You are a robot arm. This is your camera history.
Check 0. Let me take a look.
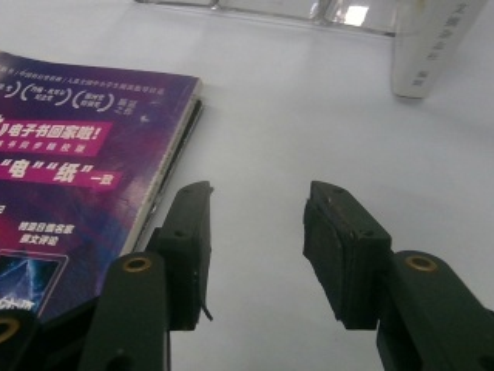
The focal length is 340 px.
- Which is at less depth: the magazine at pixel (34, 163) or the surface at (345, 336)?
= surface at (345, 336)
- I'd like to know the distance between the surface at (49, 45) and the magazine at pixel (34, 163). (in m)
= 0.129
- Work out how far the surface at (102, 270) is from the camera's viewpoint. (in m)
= 0.159
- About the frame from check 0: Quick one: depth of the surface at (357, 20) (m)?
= 0.227
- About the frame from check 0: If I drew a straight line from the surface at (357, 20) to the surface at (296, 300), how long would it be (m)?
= 0.184
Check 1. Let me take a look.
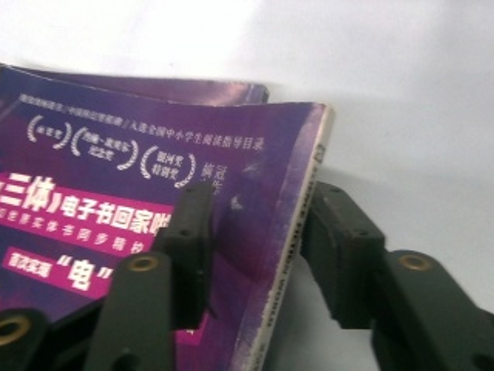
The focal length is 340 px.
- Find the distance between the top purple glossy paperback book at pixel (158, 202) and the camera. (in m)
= 0.133
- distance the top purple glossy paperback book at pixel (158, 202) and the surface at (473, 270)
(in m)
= 0.114
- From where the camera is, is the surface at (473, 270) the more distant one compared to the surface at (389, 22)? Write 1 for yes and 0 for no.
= 0
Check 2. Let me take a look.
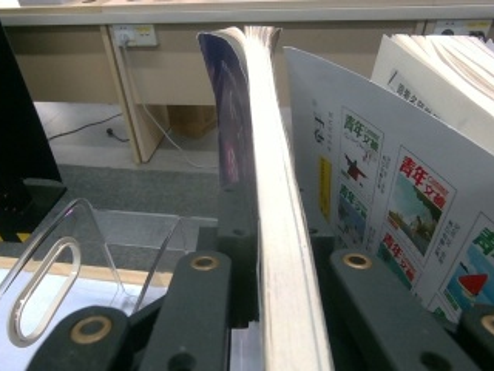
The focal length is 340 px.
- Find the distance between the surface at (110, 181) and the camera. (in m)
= 1.583
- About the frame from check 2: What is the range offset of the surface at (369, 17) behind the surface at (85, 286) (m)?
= 0.816
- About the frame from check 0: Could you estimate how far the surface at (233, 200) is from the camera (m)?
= 0.184
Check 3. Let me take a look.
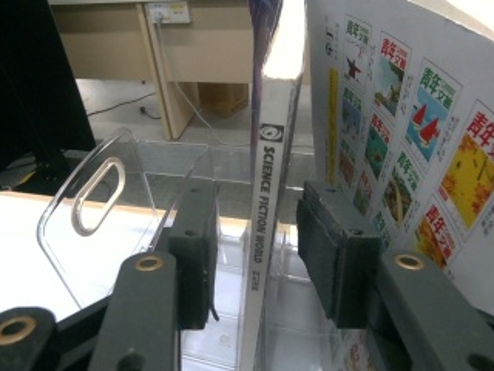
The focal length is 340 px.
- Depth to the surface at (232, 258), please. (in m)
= 0.366
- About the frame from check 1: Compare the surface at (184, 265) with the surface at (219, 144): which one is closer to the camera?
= surface at (184, 265)
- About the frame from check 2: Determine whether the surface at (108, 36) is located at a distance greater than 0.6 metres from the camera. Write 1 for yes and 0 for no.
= 1
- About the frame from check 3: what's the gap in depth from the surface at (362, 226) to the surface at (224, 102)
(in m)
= 1.839
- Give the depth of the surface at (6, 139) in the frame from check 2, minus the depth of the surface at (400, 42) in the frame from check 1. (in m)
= 1.089
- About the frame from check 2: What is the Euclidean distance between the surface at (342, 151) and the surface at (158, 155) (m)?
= 1.701
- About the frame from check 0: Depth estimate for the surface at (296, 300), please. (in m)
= 0.158
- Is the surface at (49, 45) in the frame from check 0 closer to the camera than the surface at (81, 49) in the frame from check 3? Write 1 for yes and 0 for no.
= 1
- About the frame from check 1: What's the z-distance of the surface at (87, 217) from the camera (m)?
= 0.149
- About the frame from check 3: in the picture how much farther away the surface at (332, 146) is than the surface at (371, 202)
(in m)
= 0.053
